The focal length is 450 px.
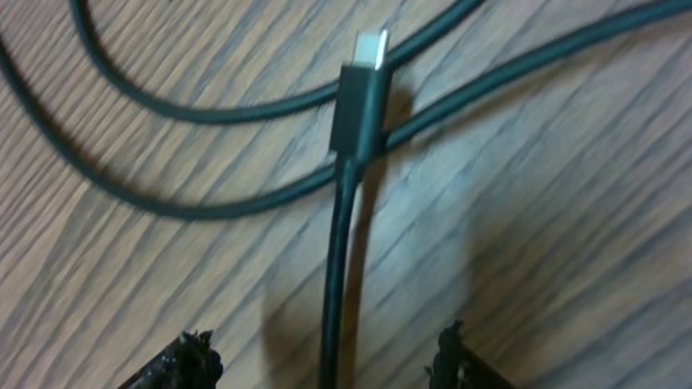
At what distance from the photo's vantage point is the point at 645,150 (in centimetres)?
10.6

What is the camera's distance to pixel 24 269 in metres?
0.155

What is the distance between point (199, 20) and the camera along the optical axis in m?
0.140

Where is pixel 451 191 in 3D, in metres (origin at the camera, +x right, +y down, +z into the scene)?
(0.027, -0.001, 0.117)

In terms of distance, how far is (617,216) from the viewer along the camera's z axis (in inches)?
4.20

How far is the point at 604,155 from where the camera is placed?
0.108 m

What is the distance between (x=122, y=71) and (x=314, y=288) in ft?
0.319

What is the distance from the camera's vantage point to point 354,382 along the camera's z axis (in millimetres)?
121

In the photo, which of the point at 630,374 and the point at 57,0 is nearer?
the point at 630,374

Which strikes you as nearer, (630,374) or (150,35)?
(630,374)

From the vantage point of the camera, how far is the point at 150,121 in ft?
0.470

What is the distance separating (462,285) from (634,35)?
0.237ft

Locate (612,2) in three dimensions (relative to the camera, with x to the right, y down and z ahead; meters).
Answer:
(0.064, -0.046, 0.109)

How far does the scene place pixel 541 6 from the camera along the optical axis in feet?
0.372

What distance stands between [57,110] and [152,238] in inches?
2.42

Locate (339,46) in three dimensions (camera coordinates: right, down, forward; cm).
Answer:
(-0.2, -4.2, 12.7)

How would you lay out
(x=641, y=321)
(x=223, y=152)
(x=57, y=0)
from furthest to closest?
1. (x=57, y=0)
2. (x=223, y=152)
3. (x=641, y=321)

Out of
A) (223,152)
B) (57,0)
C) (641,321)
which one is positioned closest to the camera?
(641,321)

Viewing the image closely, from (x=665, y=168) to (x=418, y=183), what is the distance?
0.056m

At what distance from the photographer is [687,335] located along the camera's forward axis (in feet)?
0.335

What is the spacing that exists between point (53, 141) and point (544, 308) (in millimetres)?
162

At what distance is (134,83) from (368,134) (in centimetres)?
9.2

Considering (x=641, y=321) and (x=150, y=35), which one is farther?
(x=150, y=35)
